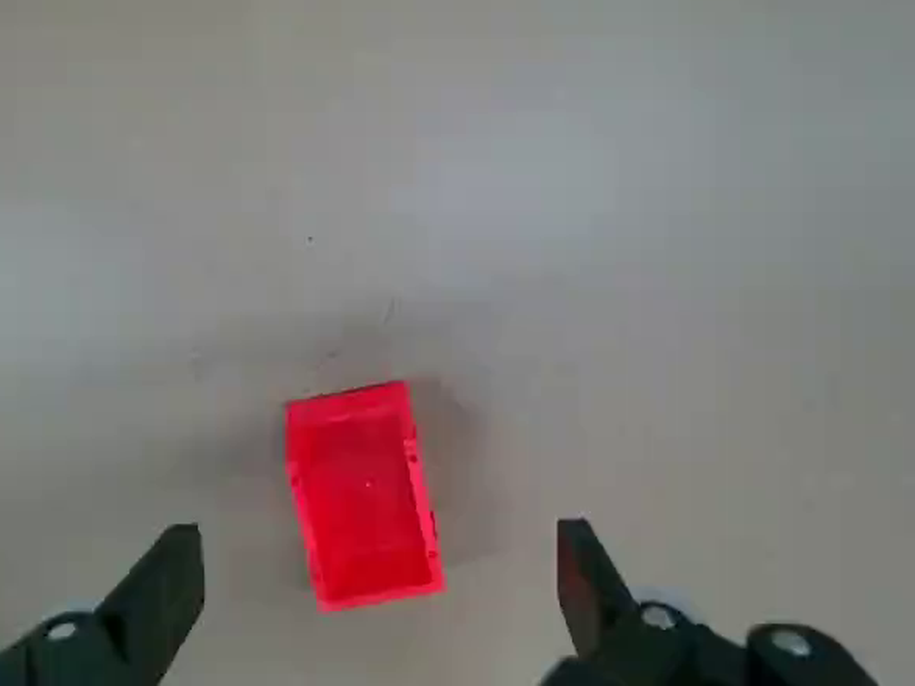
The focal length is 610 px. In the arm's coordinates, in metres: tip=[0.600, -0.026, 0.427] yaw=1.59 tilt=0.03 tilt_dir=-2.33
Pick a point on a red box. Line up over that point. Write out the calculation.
Red box: at (351, 448)
Going straight down, the gripper lands at: (421, 332)
Error right in the image: about -0.069 m
Error up in the image: about -0.112 m
Image right, in the arm's axes = (cos(yaw), sin(yaw)) = (cos(1.59), sin(1.59)) = (-0.019, 1.000)
Image up, in the arm's axes = (-sin(yaw), cos(yaw)) = (-1.000, -0.019)
Move = error right * image right + error up * image up = -0.069 * (-0.019, 1.000) + (-0.112) * (-1.000, -0.019) = (0.113, -0.067) m
Goal = tip + move = (0.600, -0.026) + (0.113, -0.067) = (0.713, -0.093) m
Length of the move = sqrt(0.113^2 + (-0.067)^2) = 0.131 m
Lined up to begin with (within 0.02 m)? 0.131 >= 0.02, so no
